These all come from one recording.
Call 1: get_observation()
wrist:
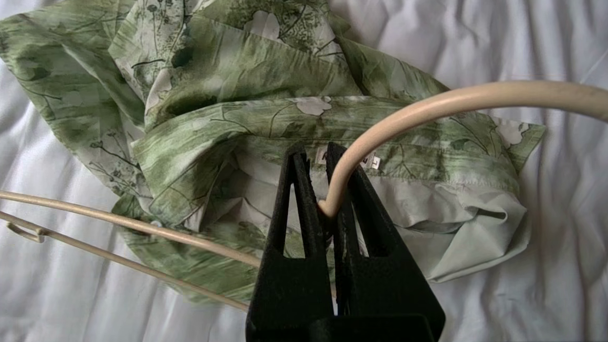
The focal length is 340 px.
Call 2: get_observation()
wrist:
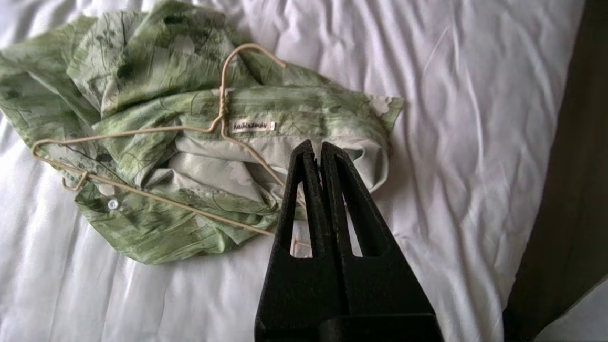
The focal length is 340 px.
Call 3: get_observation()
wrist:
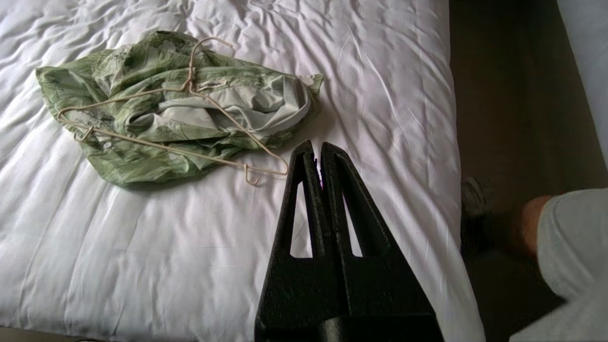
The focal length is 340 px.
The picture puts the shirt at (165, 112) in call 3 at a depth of 56.7 centimeters.
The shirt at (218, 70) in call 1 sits 29.1 centimeters from the camera.
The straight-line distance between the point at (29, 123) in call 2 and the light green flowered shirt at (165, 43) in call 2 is 18.8 centimeters.
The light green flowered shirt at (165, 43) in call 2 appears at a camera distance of 38.3 centimeters.
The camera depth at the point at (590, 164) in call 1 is 36.5 centimeters.
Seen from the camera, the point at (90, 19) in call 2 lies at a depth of 41.4 centimeters.
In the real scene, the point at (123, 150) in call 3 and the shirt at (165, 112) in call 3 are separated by 9.3 centimeters, point to point.
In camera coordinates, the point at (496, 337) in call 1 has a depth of 38.4 centimeters.
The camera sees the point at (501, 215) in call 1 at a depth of 28.3 centimeters.
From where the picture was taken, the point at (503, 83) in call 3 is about 150.5 centimeters away.
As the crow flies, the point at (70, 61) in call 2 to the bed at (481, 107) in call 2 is 55.7 centimeters.
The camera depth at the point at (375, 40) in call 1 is 34.0 centimeters.
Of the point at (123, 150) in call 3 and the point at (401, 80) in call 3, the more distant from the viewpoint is the point at (401, 80) in call 3.
